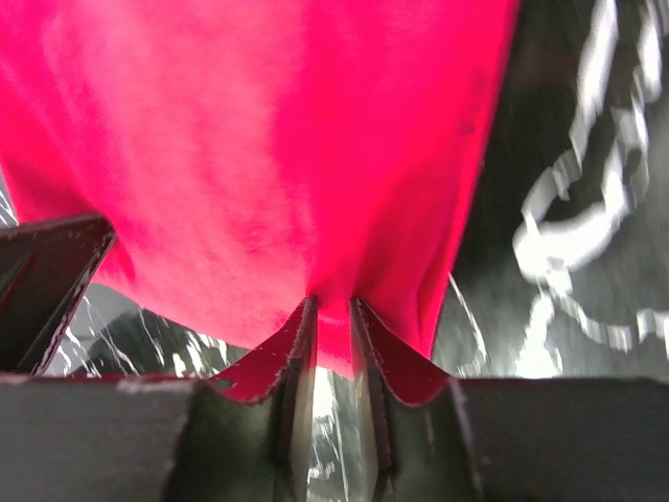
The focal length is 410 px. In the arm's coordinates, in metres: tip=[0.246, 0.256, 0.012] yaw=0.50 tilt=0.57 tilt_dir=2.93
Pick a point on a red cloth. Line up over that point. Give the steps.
Red cloth: pixel (275, 152)
Spot straight below the gripper: (334, 308)
Error right in the picture: about -0.021 m
Error up in the picture: about 0.055 m
Picture right, in the arm's axes = (cos(yaw), sin(yaw)) = (cos(0.50), sin(0.50)) = (0.878, 0.479)
Picture up, in the arm's axes = (-sin(yaw), cos(yaw)) = (-0.479, 0.878)
Move = error right * picture right + error up * picture up = -0.021 * (0.878, 0.479) + 0.055 * (-0.479, 0.878) = (-0.045, 0.038) m
New position = tip + move = (0.246, 0.256) + (-0.045, 0.038) = (0.201, 0.294) m
Distance to move = sqrt((-0.045)^2 + 0.038^2) = 0.059 m
Lined up before moving (within 0.02 m)? 0.059 >= 0.02, so no
